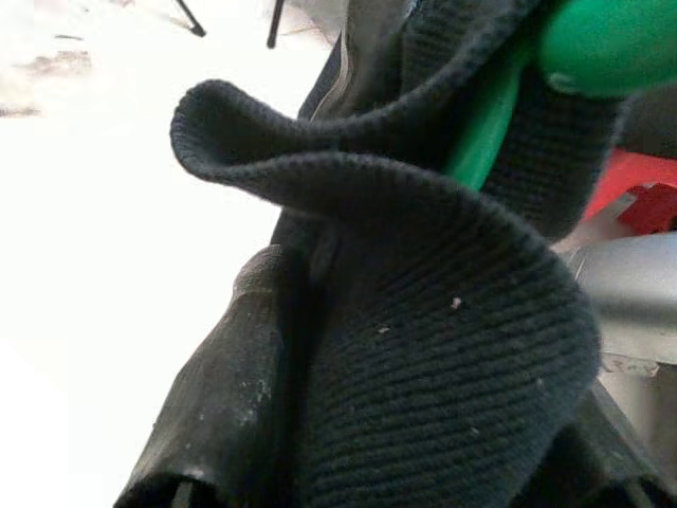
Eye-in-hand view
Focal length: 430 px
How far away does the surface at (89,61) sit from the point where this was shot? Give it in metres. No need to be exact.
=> 1.05 m, roughly.
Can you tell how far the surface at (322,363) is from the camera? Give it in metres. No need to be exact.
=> Somewhere near 0.06 m.
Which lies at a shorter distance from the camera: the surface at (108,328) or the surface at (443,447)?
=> The surface at (443,447) is closest.
